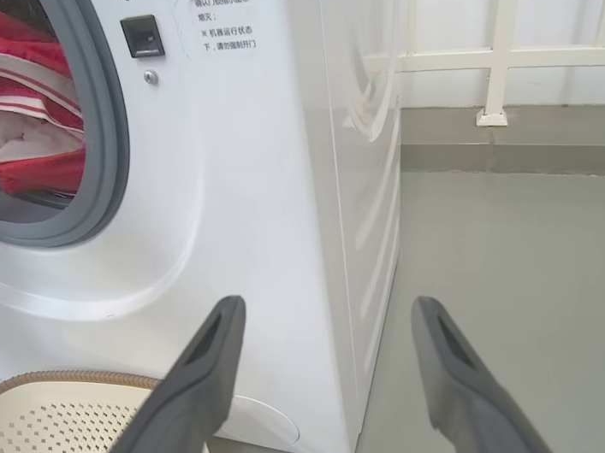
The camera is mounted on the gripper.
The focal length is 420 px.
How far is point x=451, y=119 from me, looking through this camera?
45.1 inches
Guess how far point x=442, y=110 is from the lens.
47.4 inches
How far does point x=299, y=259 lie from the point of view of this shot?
11.4 inches
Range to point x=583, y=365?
21.1 inches
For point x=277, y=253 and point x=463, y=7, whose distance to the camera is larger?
point x=463, y=7
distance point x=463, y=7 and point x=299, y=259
38.3 inches
